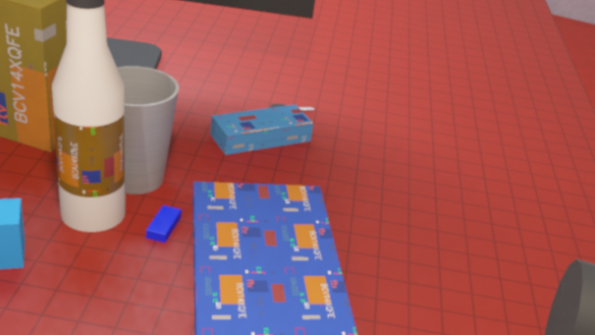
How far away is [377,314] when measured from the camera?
0.66 m

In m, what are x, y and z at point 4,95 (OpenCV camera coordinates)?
(-0.305, -0.074, 0.783)

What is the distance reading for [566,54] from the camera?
1.24 metres

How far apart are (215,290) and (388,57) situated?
609mm

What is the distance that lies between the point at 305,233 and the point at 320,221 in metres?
0.03

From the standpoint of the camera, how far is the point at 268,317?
606mm

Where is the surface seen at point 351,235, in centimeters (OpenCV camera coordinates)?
(5.5, 6.9, 74.7)

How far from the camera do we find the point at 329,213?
77.4 centimetres

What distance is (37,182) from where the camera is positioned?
0.76m

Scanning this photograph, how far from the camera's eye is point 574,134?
1.00 m

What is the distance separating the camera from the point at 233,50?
1.08 m

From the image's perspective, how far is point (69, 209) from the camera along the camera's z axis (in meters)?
0.69
